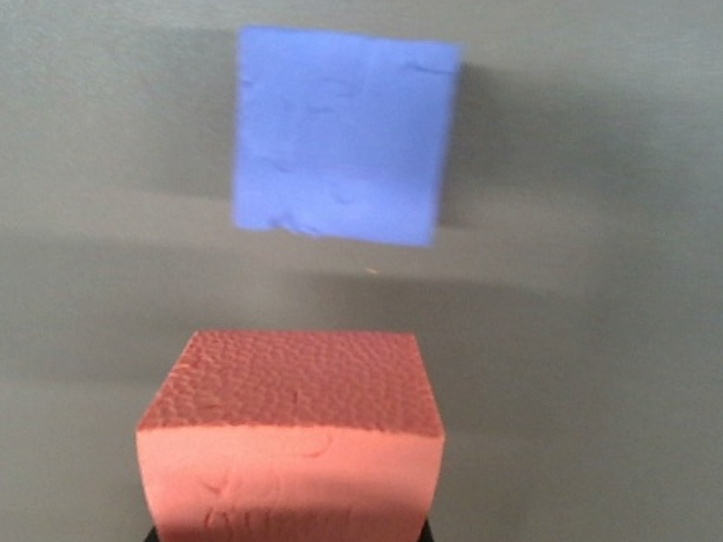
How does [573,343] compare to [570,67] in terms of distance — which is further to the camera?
[573,343]

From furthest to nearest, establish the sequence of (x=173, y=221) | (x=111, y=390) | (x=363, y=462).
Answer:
1. (x=111, y=390)
2. (x=173, y=221)
3. (x=363, y=462)

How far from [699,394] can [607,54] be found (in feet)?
0.51

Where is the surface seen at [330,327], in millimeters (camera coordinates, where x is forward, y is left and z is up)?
(269, 14, -24)

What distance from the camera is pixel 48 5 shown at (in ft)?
0.74

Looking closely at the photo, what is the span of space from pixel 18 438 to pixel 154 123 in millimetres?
161

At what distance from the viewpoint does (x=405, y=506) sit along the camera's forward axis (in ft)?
0.41

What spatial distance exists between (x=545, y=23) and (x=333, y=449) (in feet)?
0.60

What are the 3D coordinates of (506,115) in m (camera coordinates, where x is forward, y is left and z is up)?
(0.244, -0.054, 0.058)

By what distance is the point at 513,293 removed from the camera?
0.27 meters

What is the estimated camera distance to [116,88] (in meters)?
0.23

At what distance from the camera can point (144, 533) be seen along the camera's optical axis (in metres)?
0.30

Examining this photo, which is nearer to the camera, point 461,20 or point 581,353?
point 461,20

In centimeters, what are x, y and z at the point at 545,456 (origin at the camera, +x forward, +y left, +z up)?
(29.3, -8.6, -8.7)

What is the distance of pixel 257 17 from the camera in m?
0.23

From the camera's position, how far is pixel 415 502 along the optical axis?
12.4cm

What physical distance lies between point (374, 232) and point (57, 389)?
0.566 ft

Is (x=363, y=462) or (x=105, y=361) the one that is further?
(x=105, y=361)

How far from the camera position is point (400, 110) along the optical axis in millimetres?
186

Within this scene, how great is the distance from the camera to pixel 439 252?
0.26m

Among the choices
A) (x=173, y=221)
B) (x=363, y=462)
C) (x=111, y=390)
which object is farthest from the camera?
(x=111, y=390)

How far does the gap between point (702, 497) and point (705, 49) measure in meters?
0.20

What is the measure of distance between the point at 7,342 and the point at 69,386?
0.105 feet
